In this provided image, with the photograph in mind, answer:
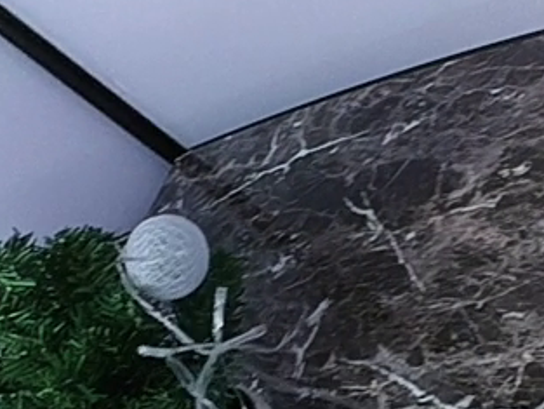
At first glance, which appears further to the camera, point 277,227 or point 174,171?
point 174,171

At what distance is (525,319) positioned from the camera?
14.40 inches

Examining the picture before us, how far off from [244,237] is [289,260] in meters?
0.108

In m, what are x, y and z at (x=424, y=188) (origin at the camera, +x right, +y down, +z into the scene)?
(0.134, -0.015, 0.515)

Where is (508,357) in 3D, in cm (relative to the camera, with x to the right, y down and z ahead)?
(15.4, 9.9, 35.9)

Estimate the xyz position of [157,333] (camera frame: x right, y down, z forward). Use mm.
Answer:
(-67, 72, 334)

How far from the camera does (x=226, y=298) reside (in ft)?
1.162

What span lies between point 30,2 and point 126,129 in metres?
0.280

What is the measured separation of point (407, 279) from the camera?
0.468 m

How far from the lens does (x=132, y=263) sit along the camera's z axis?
0.332m

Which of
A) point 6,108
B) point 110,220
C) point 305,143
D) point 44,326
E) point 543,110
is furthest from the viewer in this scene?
point 110,220

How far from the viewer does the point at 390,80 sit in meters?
0.667

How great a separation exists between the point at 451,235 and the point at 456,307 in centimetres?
6.8

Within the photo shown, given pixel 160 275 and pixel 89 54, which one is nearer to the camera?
pixel 160 275

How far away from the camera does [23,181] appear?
886mm

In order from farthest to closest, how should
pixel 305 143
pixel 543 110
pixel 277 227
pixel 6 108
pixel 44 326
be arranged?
1. pixel 6 108
2. pixel 305 143
3. pixel 277 227
4. pixel 543 110
5. pixel 44 326

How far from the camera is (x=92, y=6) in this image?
808 mm

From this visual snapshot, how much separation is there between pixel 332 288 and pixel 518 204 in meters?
0.183

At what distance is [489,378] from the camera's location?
0.360 m

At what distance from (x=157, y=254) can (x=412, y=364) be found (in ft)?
0.673

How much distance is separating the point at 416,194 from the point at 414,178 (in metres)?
0.021

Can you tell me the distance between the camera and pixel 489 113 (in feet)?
1.680

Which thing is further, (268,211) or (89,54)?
(89,54)
